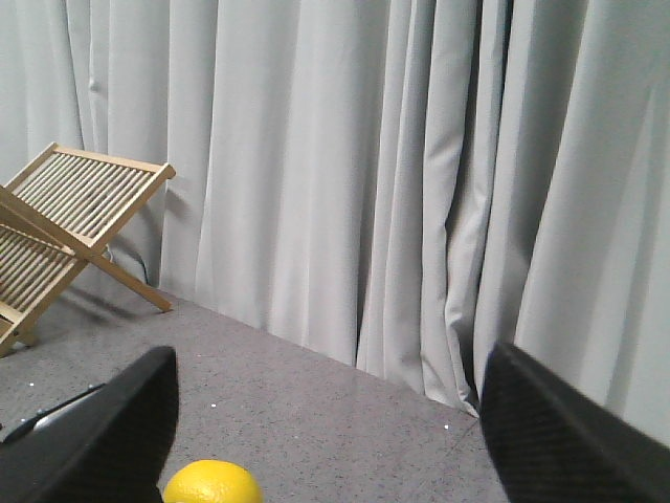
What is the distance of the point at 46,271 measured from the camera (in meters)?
0.864

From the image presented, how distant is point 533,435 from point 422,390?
2.248ft

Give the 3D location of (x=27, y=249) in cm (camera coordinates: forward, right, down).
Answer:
(93.7, -56.4, 1.7)

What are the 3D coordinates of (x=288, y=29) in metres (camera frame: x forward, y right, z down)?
(0.826, -0.081, -0.337)

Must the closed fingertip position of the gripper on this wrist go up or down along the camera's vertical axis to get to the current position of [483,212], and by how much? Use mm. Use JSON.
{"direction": "up", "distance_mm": 67}

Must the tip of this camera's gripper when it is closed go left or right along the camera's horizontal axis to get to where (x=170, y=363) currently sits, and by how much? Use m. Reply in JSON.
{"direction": "left", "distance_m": 0.034}

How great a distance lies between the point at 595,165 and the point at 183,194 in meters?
0.708

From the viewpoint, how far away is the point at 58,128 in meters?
1.205

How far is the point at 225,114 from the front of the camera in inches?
34.34

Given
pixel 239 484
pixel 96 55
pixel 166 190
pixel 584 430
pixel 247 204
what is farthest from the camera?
pixel 96 55

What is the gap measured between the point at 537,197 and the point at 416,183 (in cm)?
15.5

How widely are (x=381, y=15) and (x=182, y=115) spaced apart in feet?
1.372

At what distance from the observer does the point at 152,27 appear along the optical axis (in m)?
0.958

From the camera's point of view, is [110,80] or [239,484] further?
[110,80]

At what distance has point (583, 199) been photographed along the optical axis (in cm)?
57.9

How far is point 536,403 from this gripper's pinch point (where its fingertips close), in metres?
0.043

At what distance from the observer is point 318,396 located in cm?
71.8

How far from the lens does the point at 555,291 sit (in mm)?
609

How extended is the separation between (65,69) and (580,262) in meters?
1.104

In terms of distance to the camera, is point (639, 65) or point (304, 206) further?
point (304, 206)

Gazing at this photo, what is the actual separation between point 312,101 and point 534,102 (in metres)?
0.340

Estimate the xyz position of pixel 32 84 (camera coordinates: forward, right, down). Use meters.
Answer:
(1.199, -0.709, -0.362)

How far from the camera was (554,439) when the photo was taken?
3.32 inches

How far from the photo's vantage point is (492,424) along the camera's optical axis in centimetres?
11.0

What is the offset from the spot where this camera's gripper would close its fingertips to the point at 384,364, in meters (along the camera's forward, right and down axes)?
(0.650, 0.068, 0.153)

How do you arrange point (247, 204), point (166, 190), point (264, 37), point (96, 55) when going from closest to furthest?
point (264, 37)
point (247, 204)
point (166, 190)
point (96, 55)

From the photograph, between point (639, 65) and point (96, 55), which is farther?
point (96, 55)
